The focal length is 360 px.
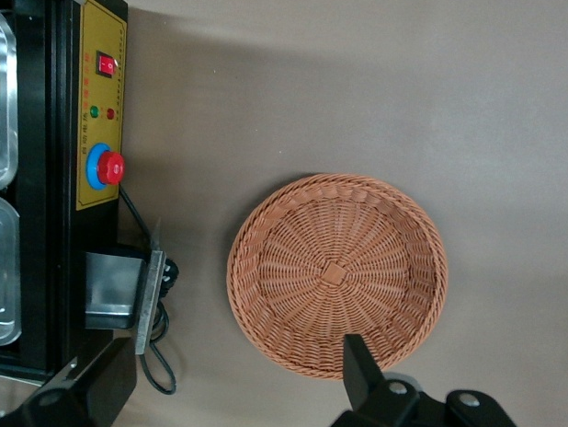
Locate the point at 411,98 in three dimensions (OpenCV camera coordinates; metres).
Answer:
(0.170, -0.152, 0.473)

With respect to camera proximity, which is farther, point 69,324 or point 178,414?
point 178,414

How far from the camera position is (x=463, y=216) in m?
0.499

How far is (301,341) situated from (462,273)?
10.14 inches

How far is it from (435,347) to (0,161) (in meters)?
0.612

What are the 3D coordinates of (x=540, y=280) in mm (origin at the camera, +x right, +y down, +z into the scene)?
(375, 97, 511)

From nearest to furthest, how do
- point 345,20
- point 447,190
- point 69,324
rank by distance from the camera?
point 69,324 → point 345,20 → point 447,190

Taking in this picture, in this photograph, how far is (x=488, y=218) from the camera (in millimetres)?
498

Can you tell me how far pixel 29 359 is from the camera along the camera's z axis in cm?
42.8

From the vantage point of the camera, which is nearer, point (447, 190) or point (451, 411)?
point (451, 411)

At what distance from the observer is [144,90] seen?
0.491 m

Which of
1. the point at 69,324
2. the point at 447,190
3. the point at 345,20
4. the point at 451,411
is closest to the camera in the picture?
the point at 451,411

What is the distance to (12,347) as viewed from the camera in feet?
1.469

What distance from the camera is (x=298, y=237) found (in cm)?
50.6

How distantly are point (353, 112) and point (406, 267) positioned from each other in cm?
23.0

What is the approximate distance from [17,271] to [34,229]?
6.5cm

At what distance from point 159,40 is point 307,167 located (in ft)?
0.849

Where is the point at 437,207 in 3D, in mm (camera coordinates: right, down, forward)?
(216, -8, 499)

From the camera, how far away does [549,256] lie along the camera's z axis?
50.3cm

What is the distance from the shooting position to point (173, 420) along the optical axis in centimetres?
59.4

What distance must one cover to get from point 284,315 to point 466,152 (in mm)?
345

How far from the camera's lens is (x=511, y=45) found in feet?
1.488

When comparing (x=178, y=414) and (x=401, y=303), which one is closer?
(x=401, y=303)
